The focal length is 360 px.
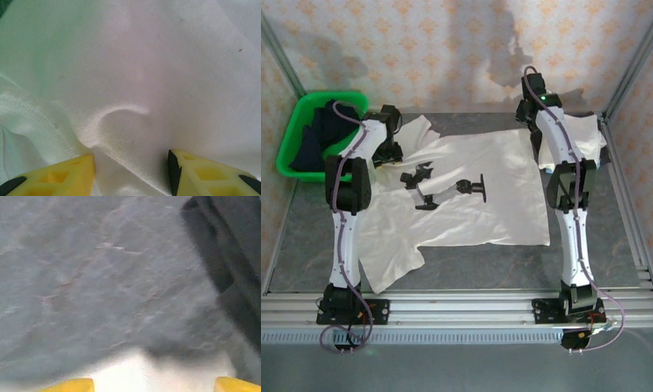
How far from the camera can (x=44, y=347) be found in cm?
22.7

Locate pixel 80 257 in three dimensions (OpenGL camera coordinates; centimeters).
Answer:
(-3.2, 2.3, -22.8)

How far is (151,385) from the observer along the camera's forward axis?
21.1 centimetres

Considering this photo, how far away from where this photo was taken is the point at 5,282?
23.7cm

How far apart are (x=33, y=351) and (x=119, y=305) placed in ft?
0.199

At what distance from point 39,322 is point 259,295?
0.436ft

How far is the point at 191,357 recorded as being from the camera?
0.208m

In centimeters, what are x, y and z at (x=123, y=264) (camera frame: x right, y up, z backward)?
(-0.4, 1.9, -22.1)

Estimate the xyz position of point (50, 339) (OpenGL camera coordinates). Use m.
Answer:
(-0.049, -0.027, -0.227)

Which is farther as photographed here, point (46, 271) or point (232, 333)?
point (46, 271)

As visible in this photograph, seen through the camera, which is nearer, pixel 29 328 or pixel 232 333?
pixel 232 333

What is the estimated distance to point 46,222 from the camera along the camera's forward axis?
0.770ft

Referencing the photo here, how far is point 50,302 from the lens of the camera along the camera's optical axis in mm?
229

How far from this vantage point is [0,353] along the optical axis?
23.3 cm

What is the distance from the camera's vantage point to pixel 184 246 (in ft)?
0.703

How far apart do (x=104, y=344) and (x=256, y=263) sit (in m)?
0.102

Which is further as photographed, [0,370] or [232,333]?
[0,370]

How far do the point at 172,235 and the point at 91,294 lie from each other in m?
0.062

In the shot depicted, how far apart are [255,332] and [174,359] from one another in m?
0.049

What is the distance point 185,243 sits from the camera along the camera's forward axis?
214 millimetres

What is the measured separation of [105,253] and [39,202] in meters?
0.059
